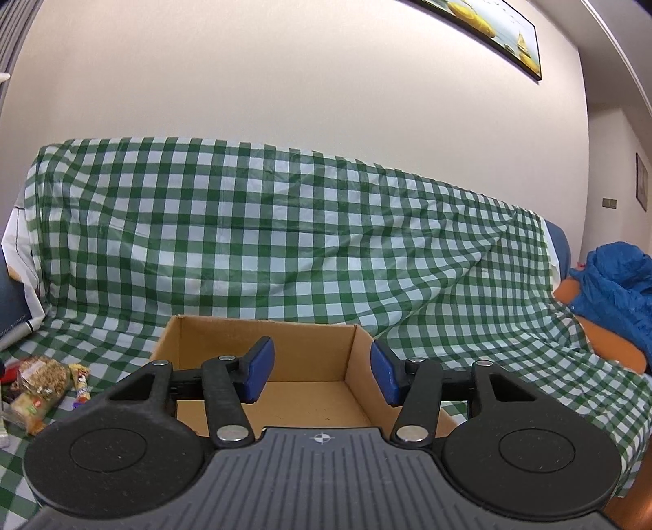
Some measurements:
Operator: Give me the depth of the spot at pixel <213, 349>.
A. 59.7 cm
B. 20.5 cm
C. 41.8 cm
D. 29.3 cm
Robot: C.
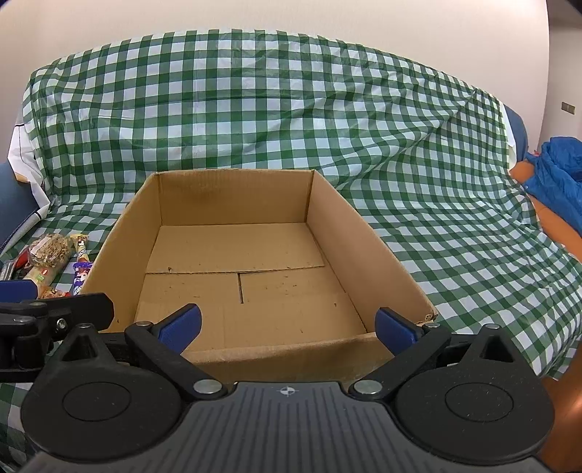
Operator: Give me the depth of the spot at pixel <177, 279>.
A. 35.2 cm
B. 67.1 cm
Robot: A.
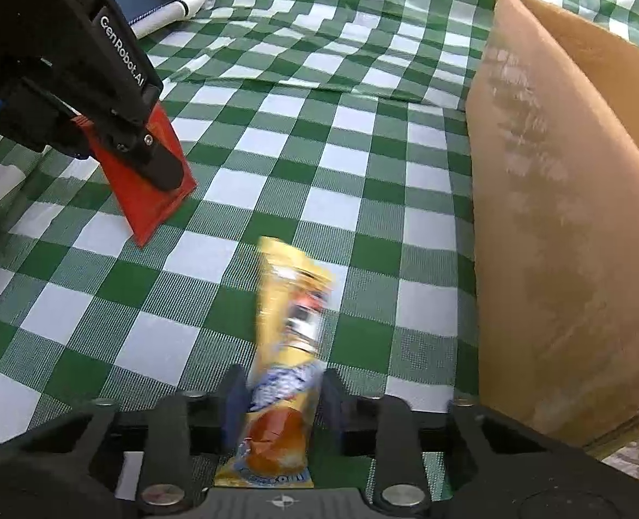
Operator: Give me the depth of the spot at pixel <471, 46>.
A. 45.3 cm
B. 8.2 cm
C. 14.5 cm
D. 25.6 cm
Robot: A.
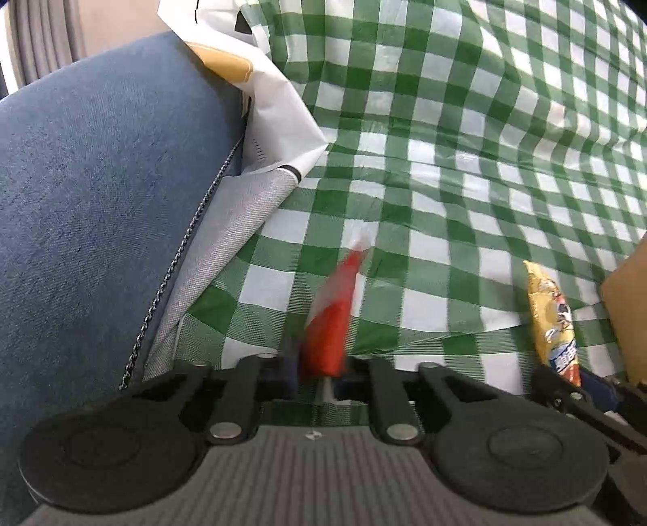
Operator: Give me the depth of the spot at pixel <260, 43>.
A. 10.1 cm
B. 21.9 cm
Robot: B.
